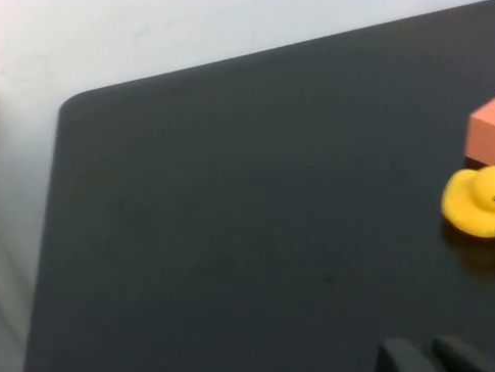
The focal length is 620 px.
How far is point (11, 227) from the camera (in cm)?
82.1
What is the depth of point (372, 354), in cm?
35.4
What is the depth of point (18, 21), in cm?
64.5
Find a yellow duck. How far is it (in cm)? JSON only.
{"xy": [477, 195], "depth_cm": 39.5}
